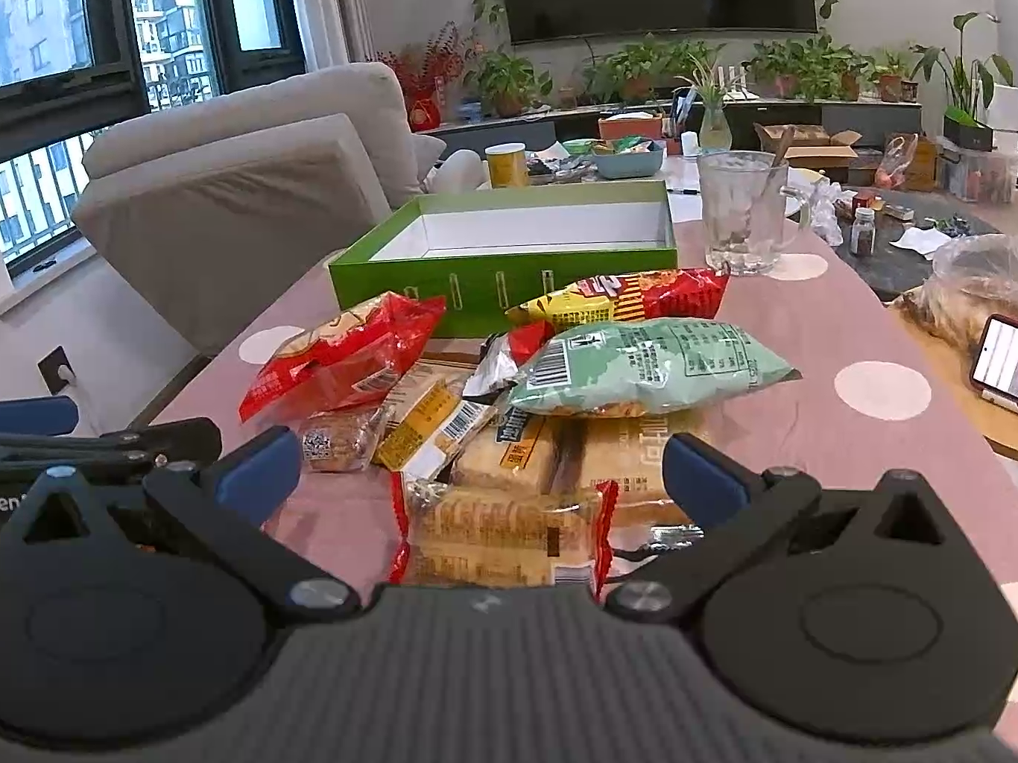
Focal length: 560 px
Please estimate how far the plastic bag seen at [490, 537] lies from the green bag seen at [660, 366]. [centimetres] It comes to 9.8 centimetres.
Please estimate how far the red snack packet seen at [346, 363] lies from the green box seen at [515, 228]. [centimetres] It comes to 32.8 centimetres.
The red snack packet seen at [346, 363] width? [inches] I'd say 2.2 inches.
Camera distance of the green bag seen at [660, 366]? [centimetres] Depth: 22.1 centimetres.
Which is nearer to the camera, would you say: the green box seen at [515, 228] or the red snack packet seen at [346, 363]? The closer one is the red snack packet.
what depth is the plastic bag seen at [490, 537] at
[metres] 0.204 metres or so.
